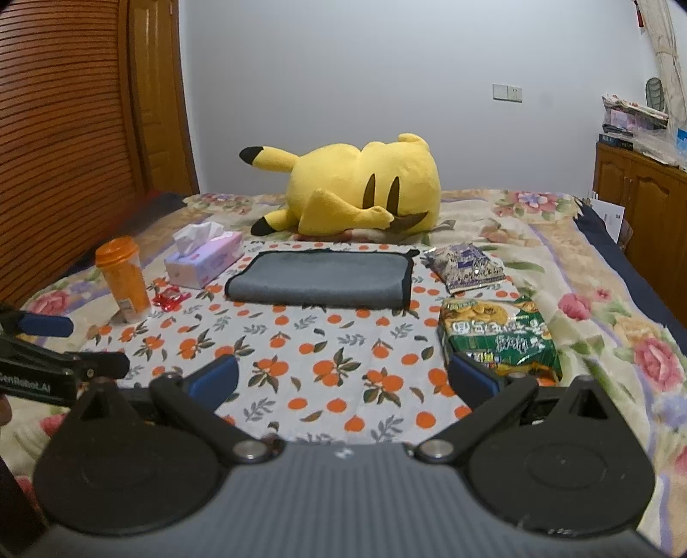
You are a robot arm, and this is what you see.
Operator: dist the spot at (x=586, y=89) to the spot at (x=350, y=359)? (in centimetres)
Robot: 193.8 cm.
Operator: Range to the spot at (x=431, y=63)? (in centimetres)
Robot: 133.8 cm.
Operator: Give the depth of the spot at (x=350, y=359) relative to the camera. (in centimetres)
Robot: 37.4 cm.
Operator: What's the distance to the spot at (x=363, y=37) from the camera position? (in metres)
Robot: 1.335 m.
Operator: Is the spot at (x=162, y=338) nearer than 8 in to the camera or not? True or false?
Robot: False.
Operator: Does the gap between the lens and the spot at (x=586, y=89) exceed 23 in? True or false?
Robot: True.
